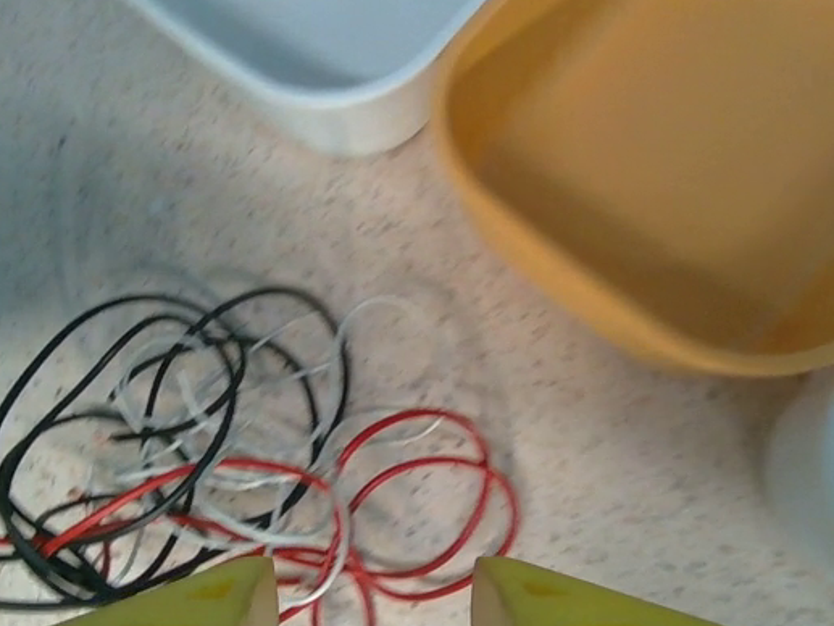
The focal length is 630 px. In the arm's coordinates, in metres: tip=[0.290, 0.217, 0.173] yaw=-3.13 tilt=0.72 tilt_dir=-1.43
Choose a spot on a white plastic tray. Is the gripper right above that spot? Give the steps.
White plastic tray: at (328, 44)
Spot straight below the gripper: (419, 547)
Gap right in the image ≈ -0.036 m
Gap up in the image ≈ 0.228 m
Image right, in the arm's axes = (cos(yaw), sin(yaw)) = (cos(-3.13), sin(-3.13)) = (-1.000, -0.012)
Image up, in the arm's axes = (-sin(yaw), cos(yaw)) = (0.012, -1.000)
Move = gap right · image right + gap up · image up = -0.036 · (-1.000, -0.012) + 0.228 · (0.012, -1.000) = (0.039, -0.228) m
Target = tip + move = (0.290, 0.217) + (0.039, -0.228) = (0.329, -0.011) m
Length of the move = √(0.039² + (-0.228)²) = 0.231 m
Lined up (within 0.02 m)? 0.231 ≥ 0.02, so no
